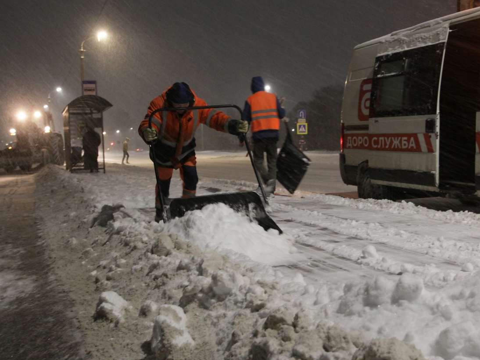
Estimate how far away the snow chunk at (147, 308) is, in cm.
319.7
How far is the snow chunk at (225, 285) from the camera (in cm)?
311.7
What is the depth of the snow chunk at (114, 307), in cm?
327.7
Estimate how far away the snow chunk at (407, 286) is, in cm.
255.5
